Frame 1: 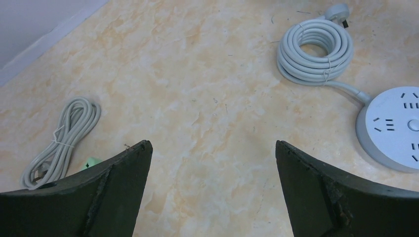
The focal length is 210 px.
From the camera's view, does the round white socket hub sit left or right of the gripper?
right

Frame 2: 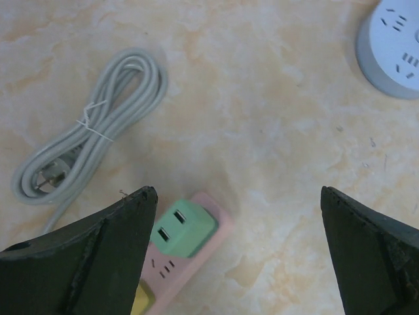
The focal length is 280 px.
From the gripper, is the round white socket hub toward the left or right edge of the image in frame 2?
right

